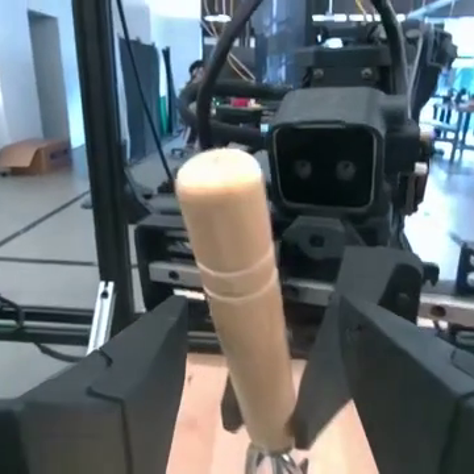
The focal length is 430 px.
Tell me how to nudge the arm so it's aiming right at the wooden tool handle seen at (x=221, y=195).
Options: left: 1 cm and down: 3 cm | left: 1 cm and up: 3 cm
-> left: 1 cm and up: 3 cm
